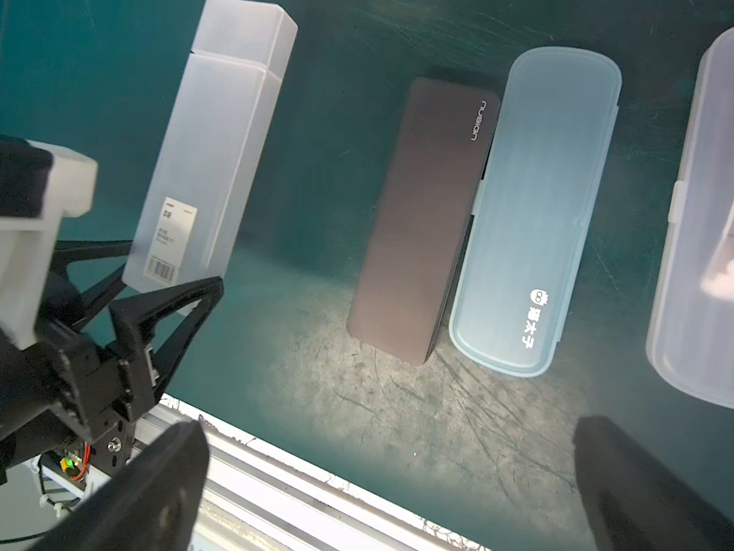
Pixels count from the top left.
forward gap from the gripper tips along the tool axis to the teal case near column 533, row 206: 0.20 m.
the teal case near column 533, row 206 L-R distance from jaws: Right 0.11 m.
